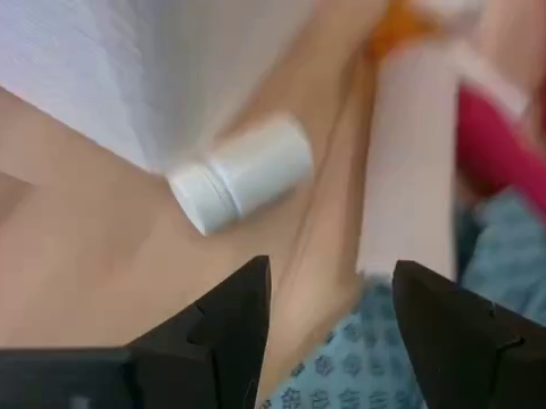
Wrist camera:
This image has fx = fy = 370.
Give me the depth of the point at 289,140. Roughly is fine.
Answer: 22 cm
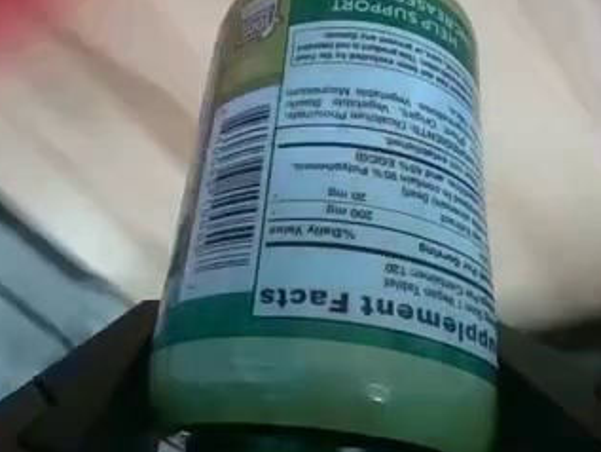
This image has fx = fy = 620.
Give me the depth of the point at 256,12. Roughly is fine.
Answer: 10 cm
